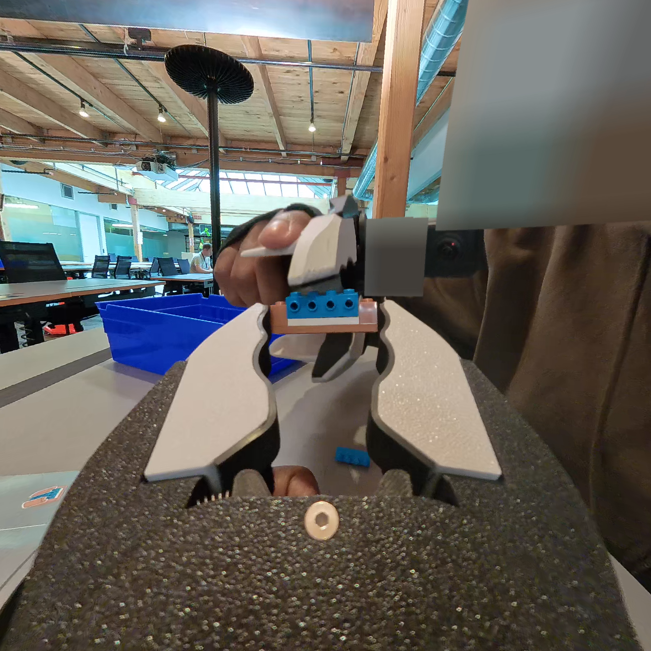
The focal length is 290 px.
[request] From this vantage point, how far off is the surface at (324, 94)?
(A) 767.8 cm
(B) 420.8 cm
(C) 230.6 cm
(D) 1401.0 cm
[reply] (B) 420.8 cm
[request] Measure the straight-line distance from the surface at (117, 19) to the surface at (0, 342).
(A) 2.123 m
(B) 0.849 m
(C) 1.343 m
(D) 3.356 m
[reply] (A) 2.123 m
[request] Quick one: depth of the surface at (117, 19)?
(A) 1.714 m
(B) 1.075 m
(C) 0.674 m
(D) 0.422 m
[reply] (A) 1.714 m
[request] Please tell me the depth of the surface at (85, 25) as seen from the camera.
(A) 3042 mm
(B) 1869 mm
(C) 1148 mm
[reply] (A) 3042 mm
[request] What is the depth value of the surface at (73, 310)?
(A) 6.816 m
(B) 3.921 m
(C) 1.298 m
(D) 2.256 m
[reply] (D) 2.256 m
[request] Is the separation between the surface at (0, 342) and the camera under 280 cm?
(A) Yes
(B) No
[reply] (A) Yes
